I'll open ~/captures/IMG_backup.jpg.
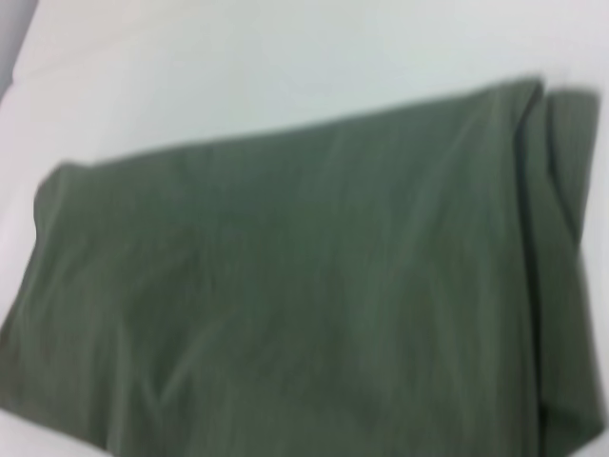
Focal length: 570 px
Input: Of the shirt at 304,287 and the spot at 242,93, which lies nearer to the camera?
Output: the shirt at 304,287
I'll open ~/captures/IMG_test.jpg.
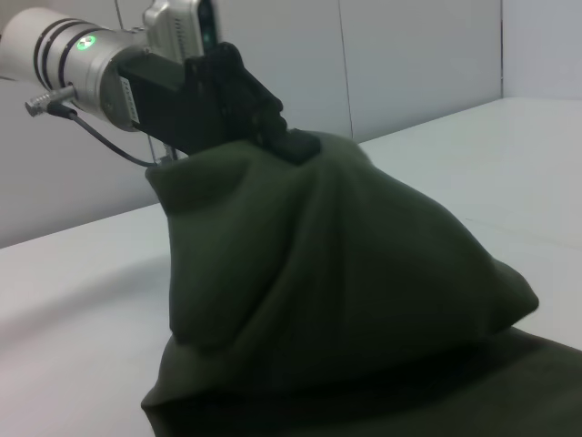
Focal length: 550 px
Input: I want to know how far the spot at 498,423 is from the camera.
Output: 0.317 metres
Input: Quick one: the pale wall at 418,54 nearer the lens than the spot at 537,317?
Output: no
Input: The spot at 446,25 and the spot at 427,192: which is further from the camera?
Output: the spot at 446,25
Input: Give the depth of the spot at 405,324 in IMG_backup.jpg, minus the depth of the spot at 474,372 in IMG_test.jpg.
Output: -0.070 metres
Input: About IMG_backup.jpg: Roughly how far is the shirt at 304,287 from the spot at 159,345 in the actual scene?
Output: 0.136 metres
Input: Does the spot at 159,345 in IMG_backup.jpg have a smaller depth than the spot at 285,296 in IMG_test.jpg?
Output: no
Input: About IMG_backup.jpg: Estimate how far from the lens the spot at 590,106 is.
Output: 0.275 metres
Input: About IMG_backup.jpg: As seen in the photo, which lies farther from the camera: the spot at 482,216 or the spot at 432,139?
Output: the spot at 432,139
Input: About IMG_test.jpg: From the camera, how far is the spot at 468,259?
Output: 0.339 metres
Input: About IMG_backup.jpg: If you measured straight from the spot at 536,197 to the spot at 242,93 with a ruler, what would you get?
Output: 0.277 metres
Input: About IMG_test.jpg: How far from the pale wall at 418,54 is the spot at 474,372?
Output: 0.886 metres
